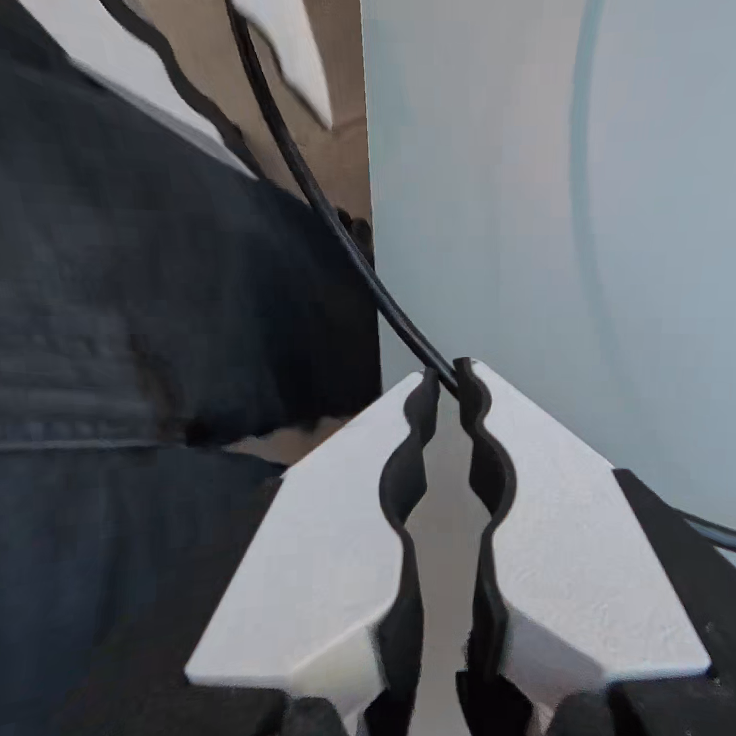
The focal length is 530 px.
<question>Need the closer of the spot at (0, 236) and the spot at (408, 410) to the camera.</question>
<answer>the spot at (408, 410)</answer>
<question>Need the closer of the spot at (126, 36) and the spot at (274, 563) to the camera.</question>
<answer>the spot at (274, 563)</answer>
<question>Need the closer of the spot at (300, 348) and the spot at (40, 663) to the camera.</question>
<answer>the spot at (40, 663)</answer>
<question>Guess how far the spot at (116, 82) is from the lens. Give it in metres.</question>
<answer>0.190 m</answer>
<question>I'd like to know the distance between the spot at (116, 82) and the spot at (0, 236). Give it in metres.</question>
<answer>0.071 m</answer>
